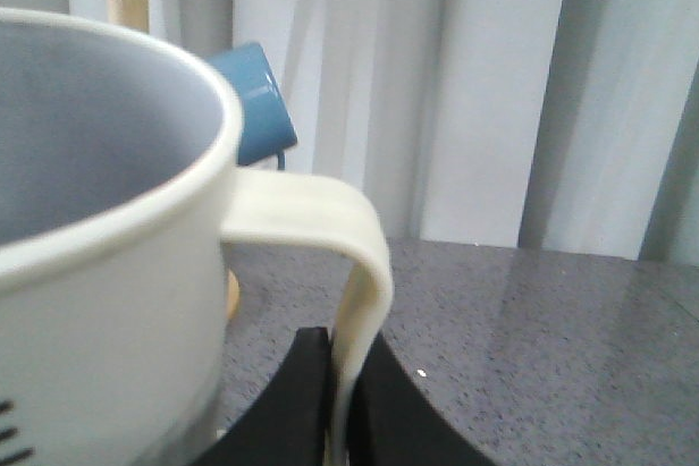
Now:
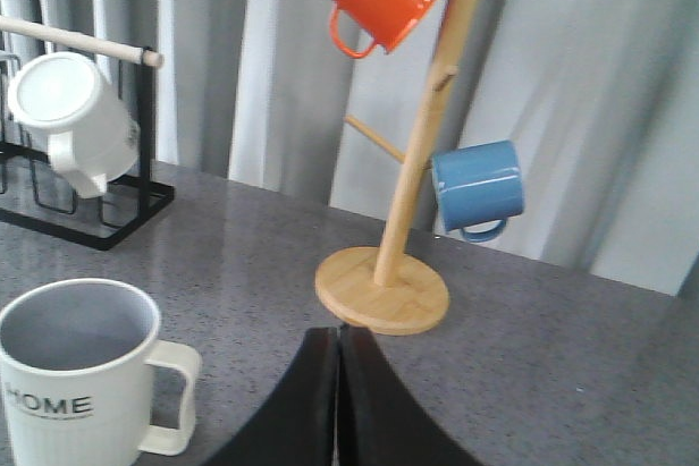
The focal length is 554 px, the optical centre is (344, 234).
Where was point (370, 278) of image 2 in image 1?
hidden
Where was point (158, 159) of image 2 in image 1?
out of view
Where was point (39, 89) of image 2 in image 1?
out of view
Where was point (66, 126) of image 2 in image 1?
out of view
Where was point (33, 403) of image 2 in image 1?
out of view
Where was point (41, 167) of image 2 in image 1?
out of view
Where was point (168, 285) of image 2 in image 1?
out of view
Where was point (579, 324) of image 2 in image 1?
[410, 291]
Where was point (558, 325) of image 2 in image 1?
hidden
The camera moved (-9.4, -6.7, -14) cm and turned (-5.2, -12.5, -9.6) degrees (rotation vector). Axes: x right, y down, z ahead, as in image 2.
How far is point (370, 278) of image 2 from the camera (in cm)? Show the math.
Same point in image 1: hidden, so can't triangulate
Depth ≈ 53.9 cm
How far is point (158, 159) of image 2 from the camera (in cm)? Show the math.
Same point in image 1: out of view, so can't triangulate
Depth ≈ 72.6 cm
